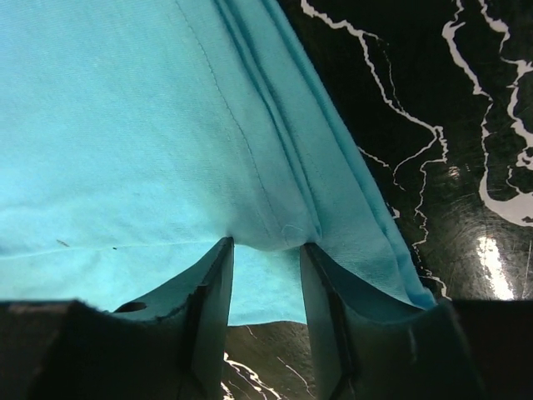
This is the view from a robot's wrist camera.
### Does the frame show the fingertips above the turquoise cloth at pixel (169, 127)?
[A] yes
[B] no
[B] no

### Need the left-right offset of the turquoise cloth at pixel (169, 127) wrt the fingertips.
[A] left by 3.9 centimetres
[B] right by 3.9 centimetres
[A] left by 3.9 centimetres

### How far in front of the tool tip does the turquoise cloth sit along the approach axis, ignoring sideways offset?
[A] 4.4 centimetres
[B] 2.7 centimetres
[B] 2.7 centimetres

